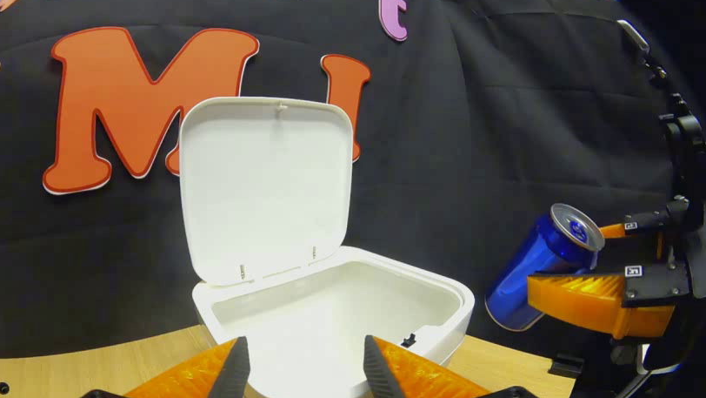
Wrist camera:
Camera-to-garbage bin at pixel x=348, y=331 range? 13.5 inches
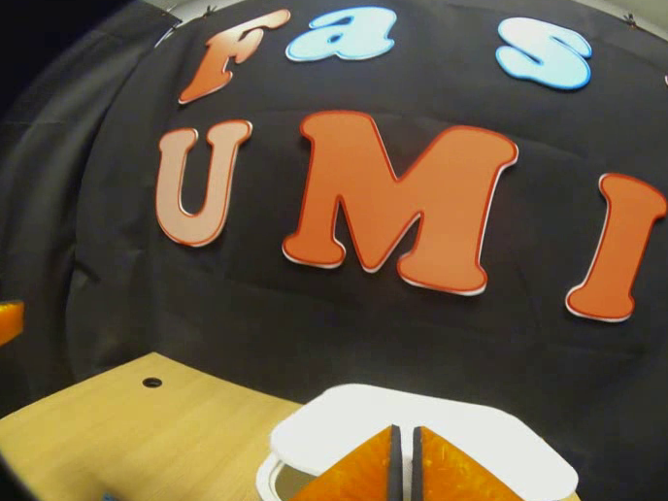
Camera-to-pixel x=412, y=246 range? 19.8 inches
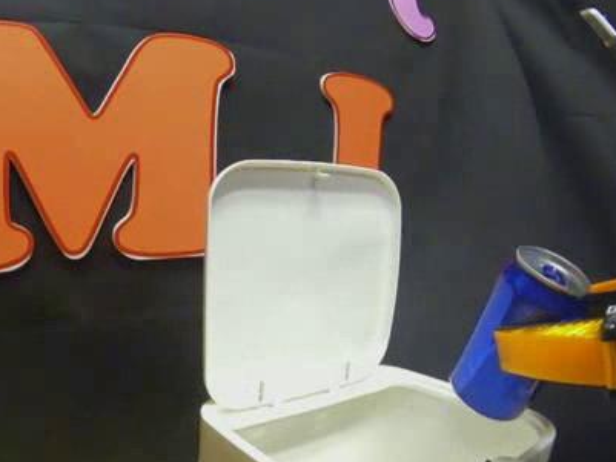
Camera-to-pixel x=240, y=444 range? 10.7 inches
